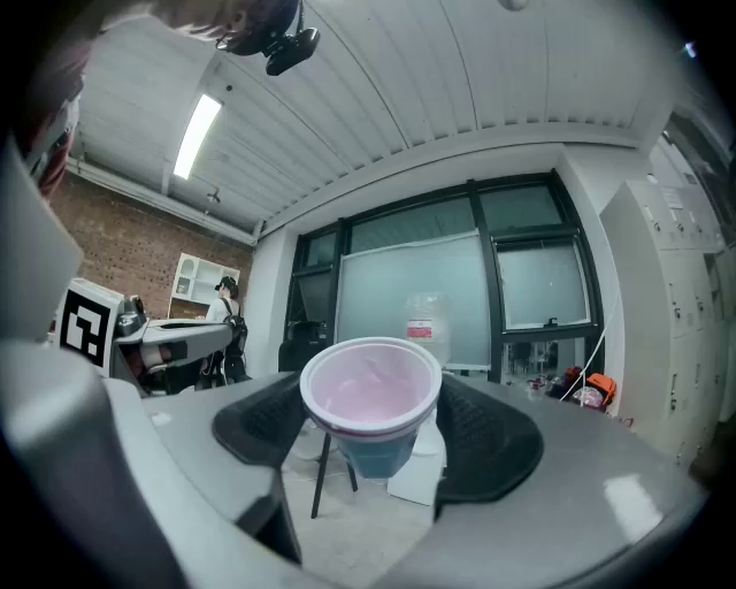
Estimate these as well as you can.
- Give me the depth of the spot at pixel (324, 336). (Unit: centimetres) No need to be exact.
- around 201cm
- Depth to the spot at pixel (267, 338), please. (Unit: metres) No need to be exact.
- around 2.21m
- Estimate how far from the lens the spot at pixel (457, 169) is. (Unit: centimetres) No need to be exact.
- around 138cm
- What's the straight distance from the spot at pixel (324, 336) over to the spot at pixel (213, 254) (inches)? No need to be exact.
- around 101in
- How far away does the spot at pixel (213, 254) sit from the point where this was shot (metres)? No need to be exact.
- around 2.41m
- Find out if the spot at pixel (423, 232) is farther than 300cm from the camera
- no
